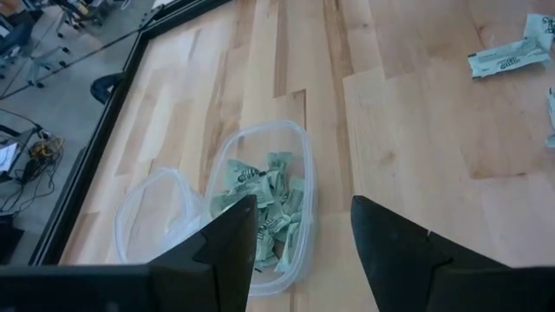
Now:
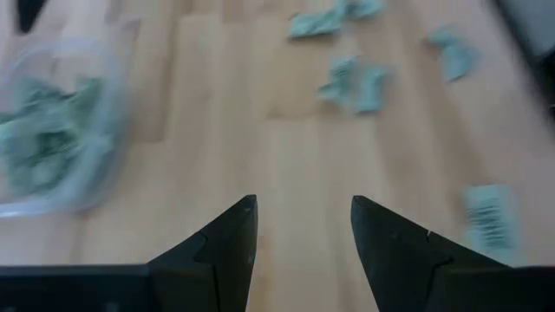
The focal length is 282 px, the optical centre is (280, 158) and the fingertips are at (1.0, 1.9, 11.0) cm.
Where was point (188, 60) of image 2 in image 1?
[361, 122]
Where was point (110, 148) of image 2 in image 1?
[310, 220]
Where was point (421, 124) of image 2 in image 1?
out of view
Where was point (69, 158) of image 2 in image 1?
[276, 233]
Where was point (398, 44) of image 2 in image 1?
out of view
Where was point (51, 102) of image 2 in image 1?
[254, 180]
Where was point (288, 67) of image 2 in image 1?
[483, 114]
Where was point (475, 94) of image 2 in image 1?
out of view
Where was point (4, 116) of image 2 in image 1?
[224, 197]
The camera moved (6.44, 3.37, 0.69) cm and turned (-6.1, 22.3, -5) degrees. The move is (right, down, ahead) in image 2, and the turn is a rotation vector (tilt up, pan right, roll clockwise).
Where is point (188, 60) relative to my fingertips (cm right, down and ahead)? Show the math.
Match in image 1: (361, 122)
Lens distortion: small
Corrected for the turn = (361, 122) rotated by (6.1, -22.3, 5) degrees = (254, 95)
Disparity in x = 254 - 188 = 66 px
Pixels from centre = 254 - 280 = -26 px
Depth = (focal length · move right - pixels from centre · move ahead) / disparity = (282 · 6.44 - (-26) · 0.69) / 66 = (1816.08 - (-17.94)) / 66 = 1834.02 / 66 = 27.8 cm
Right of the camera = (x - centre x) · depth / focal length = (188 - 280) · 27.8 / 282 = -9.1 cm
Down from the camera = (y - centre y) · depth / focal length = (60 - 158) · 27.8 / 282 = -9.7 cm
From the fingertips = (right, down, depth) - fingertips = (-9.1, -9.7, 27.8) - (1.0, 1.9, 11.0) = (-10.1, -11.6, 16.8) cm
Between the fingers? no
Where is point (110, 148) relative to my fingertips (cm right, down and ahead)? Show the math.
Match in image 1: (310, 220)
Lens distortion: small
Corrected for the turn = (310, 220) rotated by (6.1, -22.3, 5) degrees = (194, 188)
Disparity in x = 194 - 110 = 84 px
Pixels from centre = 194 - 280 = -86 px
Depth = (focal length · move right - pixels from centre · move ahead) / disparity = (282 · 6.44 - (-86) · 0.69) / 84 = (1816.08 - (-59.34)) / 84 = 1875.42 / 84 = 22.3 cm
Right of the camera = (x - centre x) · depth / focal length = (110 - 280) · 22.3 / 282 = -13.4 cm
Down from the camera = (y - centre y) · depth / focal length = (148 - 158) · 22.3 / 282 = -0.8 cm
From the fingertips = (right, down, depth) - fingertips = (-13.4, -0.8, 22.3) - (1.0, 1.9, 11.0) = (-14.4, -2.7, 11.3) cm
Between the fingers? no
